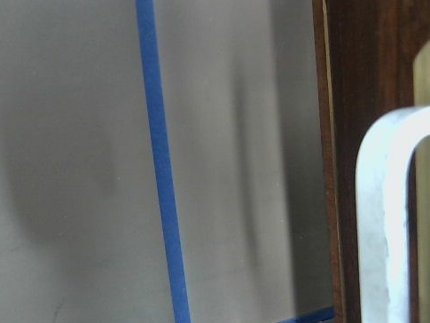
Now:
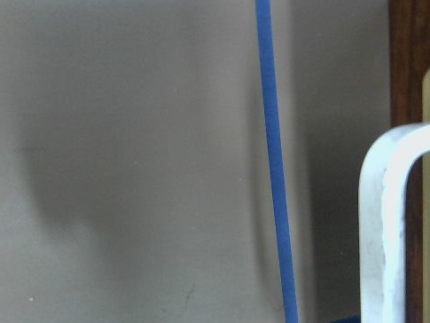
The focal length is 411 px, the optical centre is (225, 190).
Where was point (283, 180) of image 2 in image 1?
[171, 179]
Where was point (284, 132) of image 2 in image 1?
[171, 126]
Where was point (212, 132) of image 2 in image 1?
[82, 123]
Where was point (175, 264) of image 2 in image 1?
[39, 276]
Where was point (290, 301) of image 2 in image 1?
[182, 315]
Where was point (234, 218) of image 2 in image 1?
[112, 222]
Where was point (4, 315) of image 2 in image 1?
out of view
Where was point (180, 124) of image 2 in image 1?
[41, 113]
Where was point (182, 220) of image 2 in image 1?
[46, 224]
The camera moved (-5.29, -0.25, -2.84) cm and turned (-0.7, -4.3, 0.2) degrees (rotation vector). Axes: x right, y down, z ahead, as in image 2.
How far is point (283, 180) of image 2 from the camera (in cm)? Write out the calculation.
Match in image 1: (171, 179)
Lens distortion: small
Without the rotation = (171, 179) rotated by (0.7, 4.3, -0.2) degrees = (202, 174)
Shift in x = 202 - 283 = -81 px
Pixels from centre = 202 - 225 = -23 px
Depth = (focal length * move right - pixels from centre * move ahead) / shift = (411 * (-5.29) - (-23) * (-2.84)) / (-81) = (-2174.19 - 65.32) / (-81) = -2239.51 / (-81) = 27.6 cm
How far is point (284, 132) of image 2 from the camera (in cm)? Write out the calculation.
Match in image 1: (171, 126)
Lens distortion: small
Without the rotation = (171, 126) rotated by (0.7, 4.3, -0.2) degrees = (202, 121)
Shift in x = 202 - 284 = -82 px
Pixels from centre = 202 - 225 = -23 px
Depth = (focal length * move right - pixels from centre * move ahead) / shift = (411 * (-5.29) - (-23) * (-2.84)) / (-82) = (-2174.19 - 65.32) / (-82) = -2239.51 / (-82) = 27.3 cm
